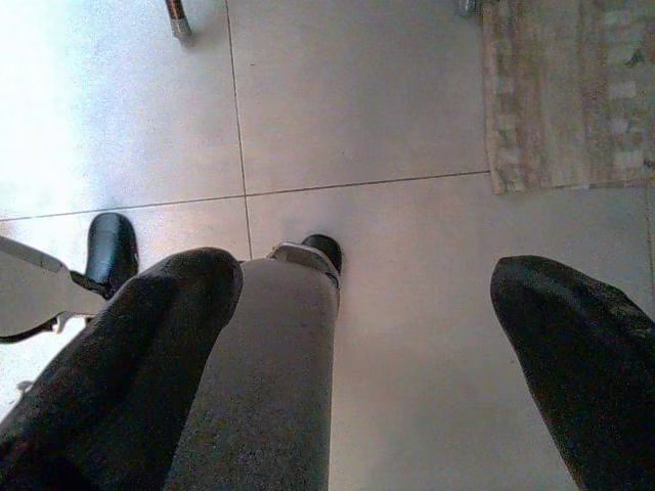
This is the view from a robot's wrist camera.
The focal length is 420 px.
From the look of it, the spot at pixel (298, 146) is 59.2 cm from the camera.
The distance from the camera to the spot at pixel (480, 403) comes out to 61.8 cm.
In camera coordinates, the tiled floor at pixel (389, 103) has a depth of 58.7 cm.
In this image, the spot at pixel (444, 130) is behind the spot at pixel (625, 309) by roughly 52.1 cm.
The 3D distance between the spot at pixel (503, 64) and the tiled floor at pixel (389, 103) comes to 17.1 cm.
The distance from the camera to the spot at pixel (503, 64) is 58.5 cm.
